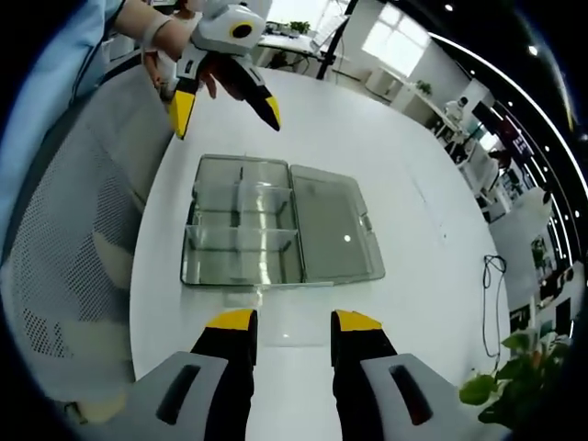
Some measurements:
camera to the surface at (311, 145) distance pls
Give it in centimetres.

36.3

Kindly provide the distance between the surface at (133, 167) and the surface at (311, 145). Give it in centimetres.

32.5

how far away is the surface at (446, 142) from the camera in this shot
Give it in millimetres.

2765

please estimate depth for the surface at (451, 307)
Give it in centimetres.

27.5

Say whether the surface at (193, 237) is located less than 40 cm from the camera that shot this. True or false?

True

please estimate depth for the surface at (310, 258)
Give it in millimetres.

213

